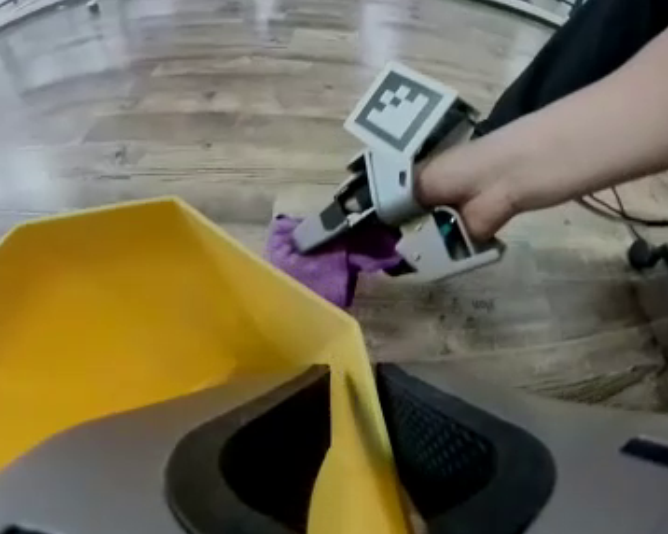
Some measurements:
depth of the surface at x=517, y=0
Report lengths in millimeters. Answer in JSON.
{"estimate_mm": 1490}
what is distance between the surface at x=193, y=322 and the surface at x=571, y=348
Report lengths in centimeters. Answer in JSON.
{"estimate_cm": 53.9}
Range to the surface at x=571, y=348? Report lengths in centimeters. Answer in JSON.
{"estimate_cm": 37.8}
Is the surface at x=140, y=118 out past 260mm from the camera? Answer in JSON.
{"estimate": true}
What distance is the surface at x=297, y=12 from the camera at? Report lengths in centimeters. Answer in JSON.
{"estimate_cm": 92.7}
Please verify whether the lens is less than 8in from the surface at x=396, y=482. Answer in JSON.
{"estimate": true}
